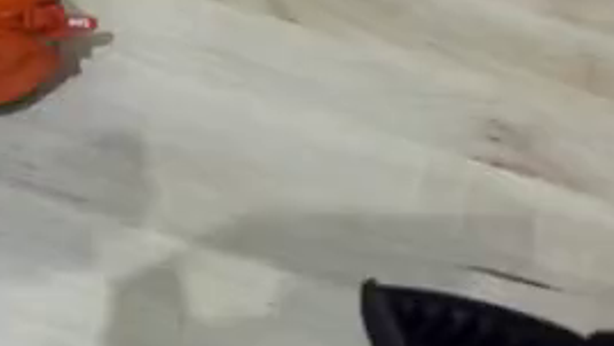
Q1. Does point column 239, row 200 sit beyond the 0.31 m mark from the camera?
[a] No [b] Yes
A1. [b]

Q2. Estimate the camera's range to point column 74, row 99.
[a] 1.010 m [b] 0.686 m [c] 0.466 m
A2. [c]

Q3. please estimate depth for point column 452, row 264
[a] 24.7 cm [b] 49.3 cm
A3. [b]

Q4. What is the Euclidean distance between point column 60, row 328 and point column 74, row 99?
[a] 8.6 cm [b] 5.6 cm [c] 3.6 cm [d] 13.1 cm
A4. [d]

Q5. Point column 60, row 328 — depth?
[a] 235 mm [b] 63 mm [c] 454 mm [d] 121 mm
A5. [c]

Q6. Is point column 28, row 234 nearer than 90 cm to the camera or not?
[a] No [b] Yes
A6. [b]

